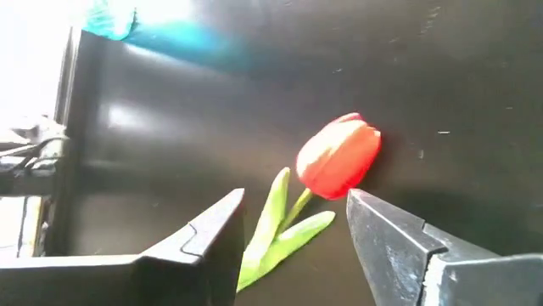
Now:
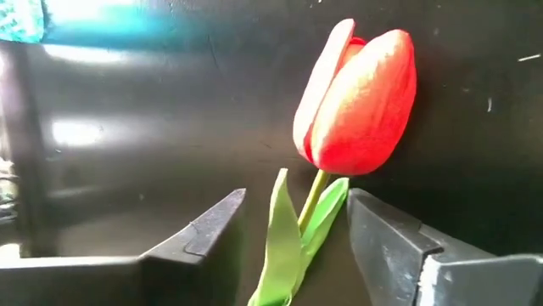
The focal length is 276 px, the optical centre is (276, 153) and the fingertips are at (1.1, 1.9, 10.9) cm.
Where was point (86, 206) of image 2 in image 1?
[115, 178]
